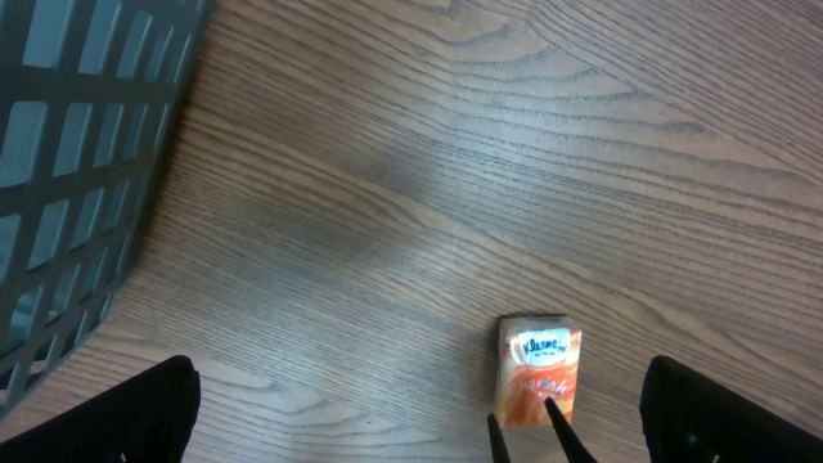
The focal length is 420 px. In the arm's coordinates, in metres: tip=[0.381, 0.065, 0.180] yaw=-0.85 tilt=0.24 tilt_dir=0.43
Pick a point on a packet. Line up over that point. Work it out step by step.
Packet: at (542, 340)
Where the gripper would land: (392, 221)
Gap right in the image ≈ 0.098 m
Gap up in the image ≈ -0.075 m
Image right, in the arm's axes = (cos(yaw), sin(yaw)) = (cos(-0.85), sin(-0.85)) = (0.660, -0.751)
Image up, in the arm's axes = (-sin(yaw), cos(yaw)) = (0.751, 0.660)
Move = gap right · image right + gap up · image up = 0.098 · (0.660, -0.751) + (-0.075) · (0.751, 0.660) = (0.008, -0.123) m
Goal = tip + move = (0.381, 0.065) + (0.008, -0.123) = (0.389, -0.058) m
Distance to move = √(0.008² + (-0.123)²) = 0.123 m
Lined up already (within 0.02 m)? 0.123 ≥ 0.02, so no
